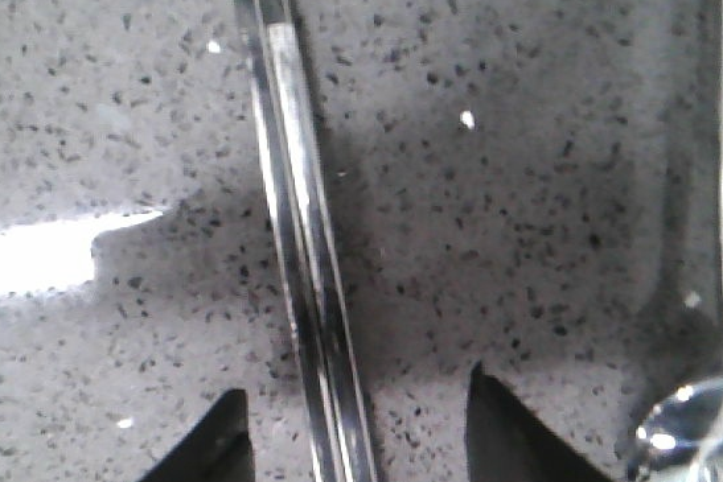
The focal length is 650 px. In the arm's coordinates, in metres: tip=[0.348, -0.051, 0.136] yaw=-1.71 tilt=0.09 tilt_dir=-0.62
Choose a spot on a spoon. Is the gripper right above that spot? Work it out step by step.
Spoon: pixel (701, 441)
Spot straight below the gripper: (358, 369)
Gap right in the image ≈ 0.080 m
Gap up in the image ≈ -0.024 m
Image right, in the arm's axes = (cos(yaw), sin(yaw)) = (cos(-1.71), sin(-1.71)) = (-0.139, -0.990)
Image up, in the arm's axes = (-sin(yaw), cos(yaw)) = (0.990, -0.139)
Move = gap right · image right + gap up · image up = 0.080 · (-0.139, -0.990) + (-0.024) · (0.990, -0.139) = (-0.035, -0.076) m
New position = tip + move = (0.348, -0.051) + (-0.035, -0.076) = (0.313, -0.127) m
Distance to move = √((-0.035)² + (-0.076)²) = 0.084 m
Lined up (within 0.02 m)? 0.084 ≥ 0.02, so no
